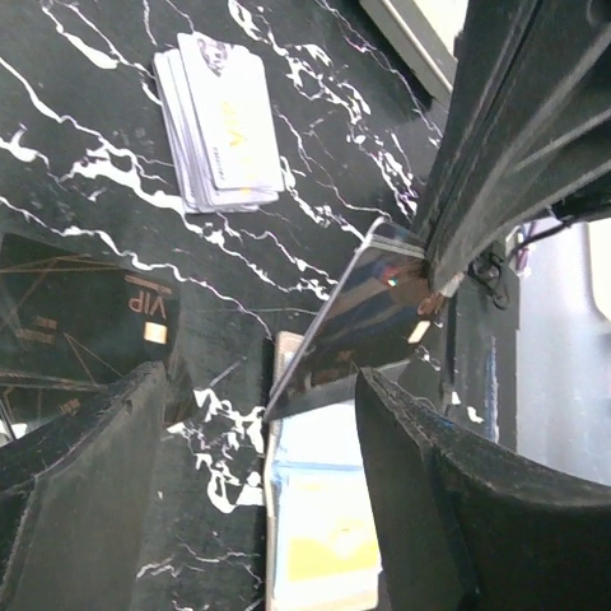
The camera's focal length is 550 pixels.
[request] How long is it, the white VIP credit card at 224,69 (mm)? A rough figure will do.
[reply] The longest visible dimension of the white VIP credit card at 224,69 is 85mm.
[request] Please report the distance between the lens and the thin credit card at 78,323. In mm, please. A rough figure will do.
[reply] The camera depth at the thin credit card at 78,323 is 229mm.
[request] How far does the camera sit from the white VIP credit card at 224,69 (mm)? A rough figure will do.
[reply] Measured from the camera, the white VIP credit card at 224,69 is 311mm away.
